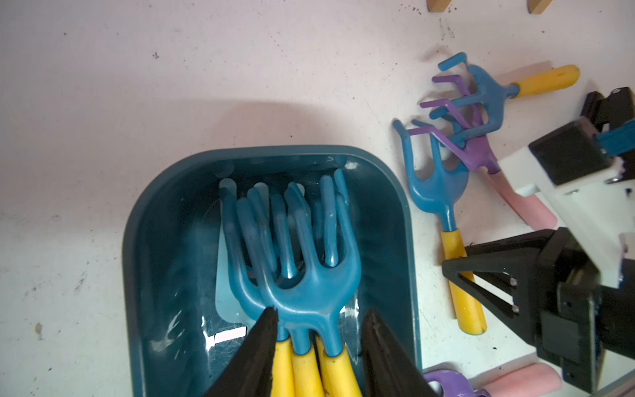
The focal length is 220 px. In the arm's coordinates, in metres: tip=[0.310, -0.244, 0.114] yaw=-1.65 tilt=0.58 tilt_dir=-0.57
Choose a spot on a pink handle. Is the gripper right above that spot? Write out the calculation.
Pink handle: pixel (530, 208)
Going straight down, the gripper lands at: (292, 276)
Gap right in the image ≈ 0.277 m
Gap up in the image ≈ 0.040 m
Image right, in the arm's axes = (cos(yaw), sin(yaw)) = (cos(-1.65), sin(-1.65)) = (-0.079, -0.997)
Image up, in the arm's axes = (-sin(yaw), cos(yaw)) = (0.997, -0.079)
Move = gap right × image right + gap up × image up = 0.277 × (-0.079, -0.997) + 0.040 × (0.997, -0.079) = (0.018, -0.279) m
Goal = tip + move = (0.310, -0.244) + (0.018, -0.279) = (0.328, -0.523) m
Distance to move = √(0.018² + (-0.279)²) = 0.280 m
Lined up (within 0.02 m)? 0.280 ≥ 0.02, so no
